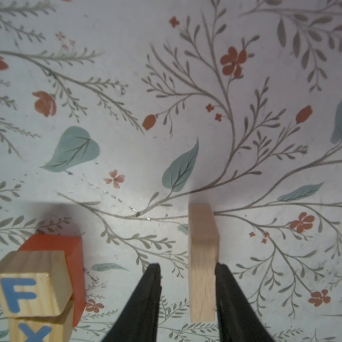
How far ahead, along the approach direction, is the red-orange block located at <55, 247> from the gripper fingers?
2.1 cm
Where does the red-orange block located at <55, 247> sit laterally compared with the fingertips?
left: 7.8 cm
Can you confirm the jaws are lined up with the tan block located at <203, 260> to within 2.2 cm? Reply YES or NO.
YES
